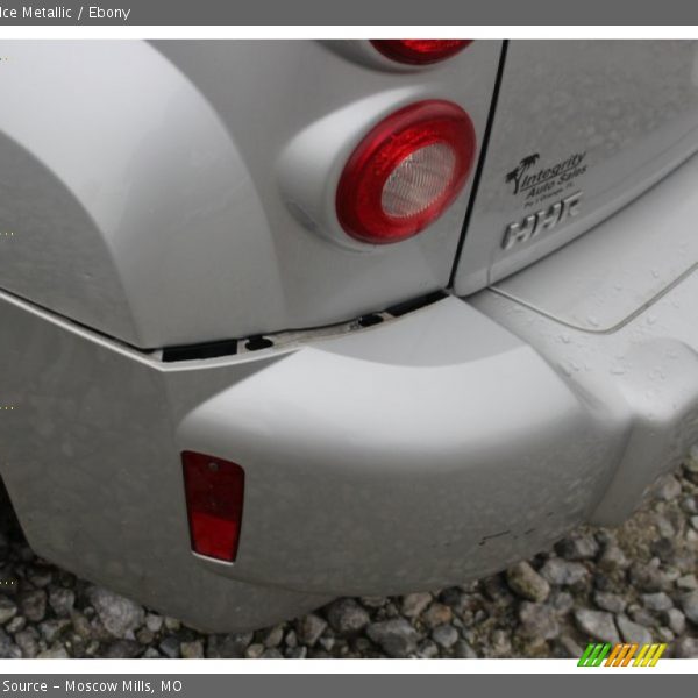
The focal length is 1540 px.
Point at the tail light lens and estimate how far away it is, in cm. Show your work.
Position in the image: (405, 172)
Opposite edges: (349, 234), (463, 111)
Span in the image = √((463 − 349)² + (234 − 111)²) = 168 px
Actual span ≈ 14.8 cm
Distance = focal length × actual span / span in the image = 1540 × 14.8 / 168 = 135.7 cm
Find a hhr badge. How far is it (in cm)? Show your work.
Position in the image: (541, 221)
Opposite edges: (501, 242), (581, 199)
Span in the image = √((581 − 501)² + (242 − 199)²) = 91 px
Actual span ≈ 9.0 cm
Distance = focal length × actual span / span in the image = 1540 × 9.0 / 91 = 152.3 cm
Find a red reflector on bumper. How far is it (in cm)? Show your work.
Position in the image: (213, 504)
Opposite edges: (206, 454), (220, 558)
Span in the image = √((220 − 206)² + (558 − 454)²) = 105 px
Actual span ≈ 10.1 cm
Distance = focal length × actual span / span in the image = 1540 × 10.1 / 105 = 148.1 cm
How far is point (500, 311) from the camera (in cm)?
149.9
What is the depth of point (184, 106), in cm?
128.5
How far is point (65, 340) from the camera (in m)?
1.408
